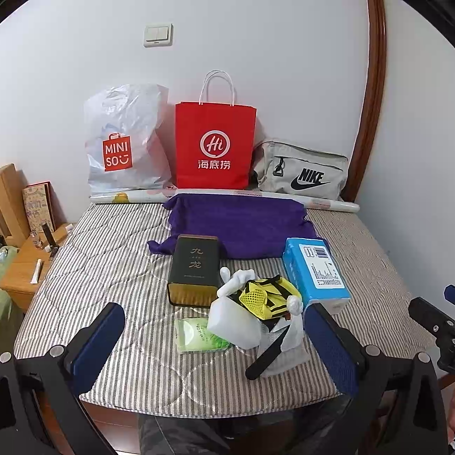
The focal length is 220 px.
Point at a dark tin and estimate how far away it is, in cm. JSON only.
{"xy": [194, 270], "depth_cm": 33.4}
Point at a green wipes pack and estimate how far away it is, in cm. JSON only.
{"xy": [200, 336], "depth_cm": 28.3}
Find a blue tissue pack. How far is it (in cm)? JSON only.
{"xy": [315, 273], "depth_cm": 34.8}
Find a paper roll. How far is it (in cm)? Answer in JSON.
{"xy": [324, 203], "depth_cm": 63.2}
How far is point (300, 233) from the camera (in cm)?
51.4
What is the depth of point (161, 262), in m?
0.429
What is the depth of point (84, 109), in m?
0.452
